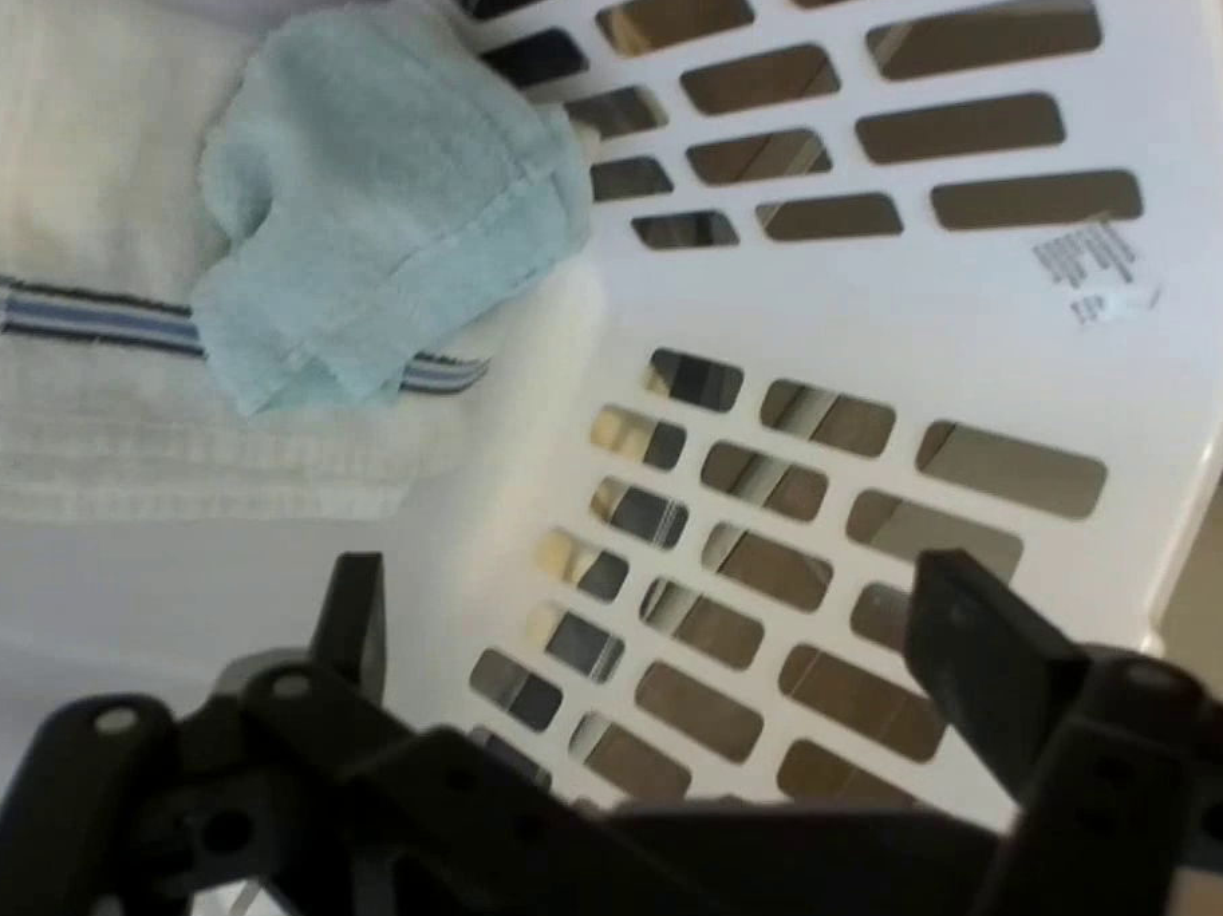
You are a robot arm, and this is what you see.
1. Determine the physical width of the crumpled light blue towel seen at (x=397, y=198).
137mm
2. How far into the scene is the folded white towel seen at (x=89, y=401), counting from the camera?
345mm
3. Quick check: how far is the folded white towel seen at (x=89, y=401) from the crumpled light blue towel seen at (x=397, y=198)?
129mm
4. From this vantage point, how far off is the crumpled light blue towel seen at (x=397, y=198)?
329mm
